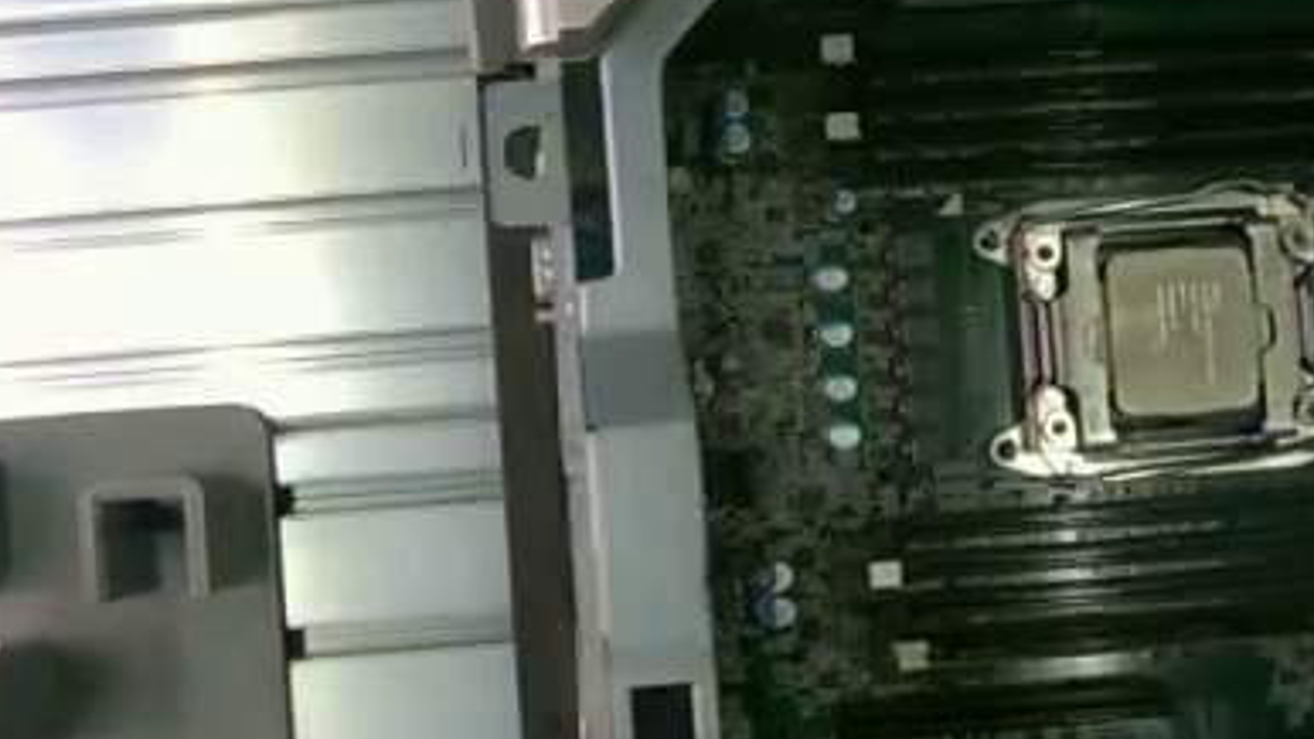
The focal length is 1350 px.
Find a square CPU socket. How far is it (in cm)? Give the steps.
Pixel: (1182, 315)
Opposite edges: (1180, 247), (1194, 421)
Apparent span = √((1194 - 1180)² + (421 - 247)²) = 175 px
Physical span ≈ 4.6 cm
Depth = focal length · physical span / apparent span = 1350 · 4.6 / 175 = 35.5 cm
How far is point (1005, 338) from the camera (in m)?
0.36
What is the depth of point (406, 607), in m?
0.37
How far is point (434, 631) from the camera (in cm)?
37.1
